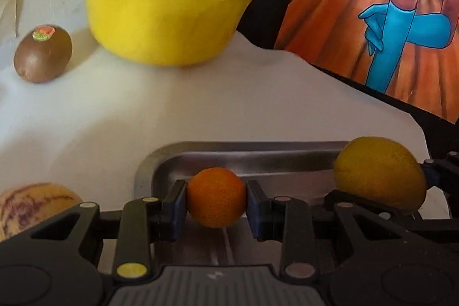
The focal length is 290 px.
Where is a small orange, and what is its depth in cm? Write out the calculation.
Pixel: (216, 194)
Edge pixels: (216, 167), (216, 227)
Size in the image = 227 - 167 = 60 px
Real size ~ 3.1 cm
Distance = focal length * real size / size in the image = 290 * 3.1 / 60 = 15.0 cm
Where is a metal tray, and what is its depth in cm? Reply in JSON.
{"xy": [295, 169], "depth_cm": 21.2}
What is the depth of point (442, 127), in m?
0.63
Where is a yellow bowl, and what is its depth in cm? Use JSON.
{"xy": [160, 24], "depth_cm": 23.8}
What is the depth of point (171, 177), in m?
0.18
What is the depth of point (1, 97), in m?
0.20
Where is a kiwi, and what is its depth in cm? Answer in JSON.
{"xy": [42, 55], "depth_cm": 21.1}
